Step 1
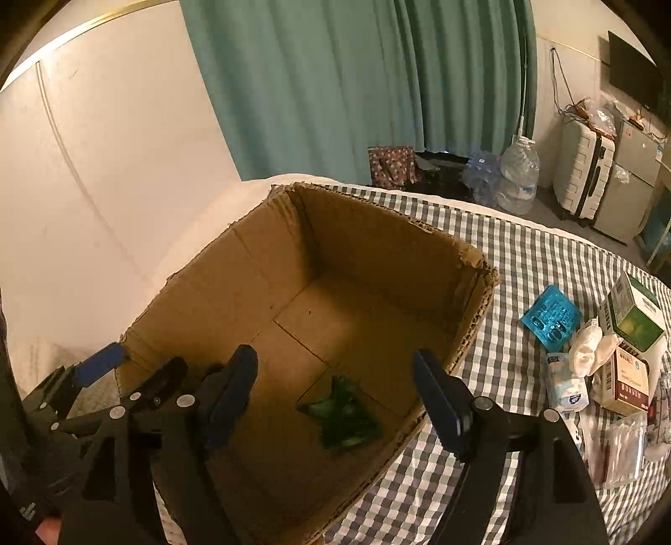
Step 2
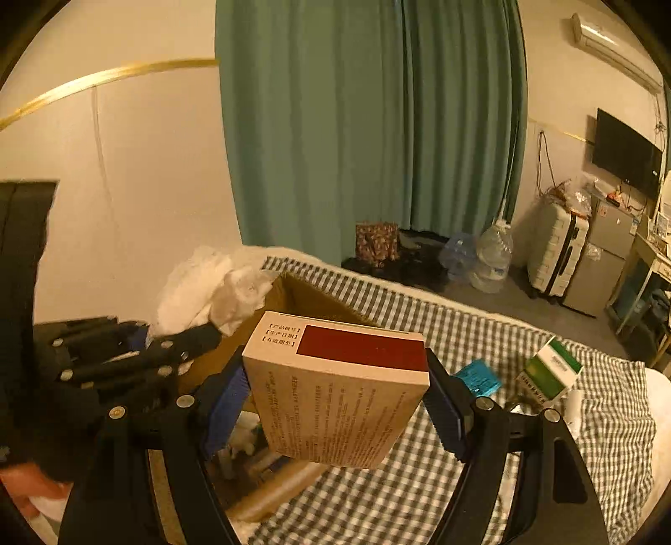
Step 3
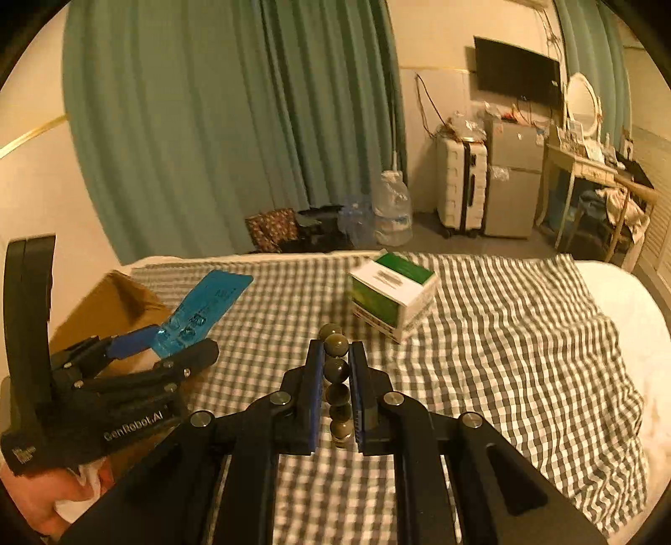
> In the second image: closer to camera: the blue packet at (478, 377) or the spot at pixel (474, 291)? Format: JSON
{"result": "blue packet at (478, 377)"}
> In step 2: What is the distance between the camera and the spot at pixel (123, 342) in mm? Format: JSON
{"result_mm": 109}
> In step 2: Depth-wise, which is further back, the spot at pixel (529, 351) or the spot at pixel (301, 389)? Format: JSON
{"result": "spot at pixel (529, 351)"}
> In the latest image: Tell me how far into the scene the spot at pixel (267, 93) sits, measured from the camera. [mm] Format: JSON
{"result_mm": 1441}
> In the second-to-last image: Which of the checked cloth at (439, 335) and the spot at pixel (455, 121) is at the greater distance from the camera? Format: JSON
{"result": "spot at pixel (455, 121)"}
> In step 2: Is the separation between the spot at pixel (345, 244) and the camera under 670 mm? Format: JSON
{"result": false}
